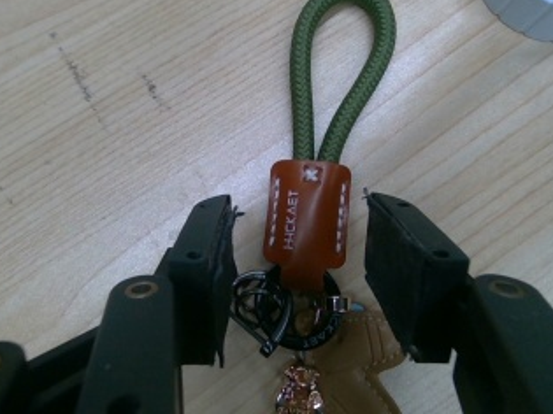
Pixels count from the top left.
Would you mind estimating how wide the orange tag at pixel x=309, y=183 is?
About 2.5 cm
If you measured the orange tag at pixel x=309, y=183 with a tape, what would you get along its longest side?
About 3.9 cm
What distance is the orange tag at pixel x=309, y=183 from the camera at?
About 11.7 cm
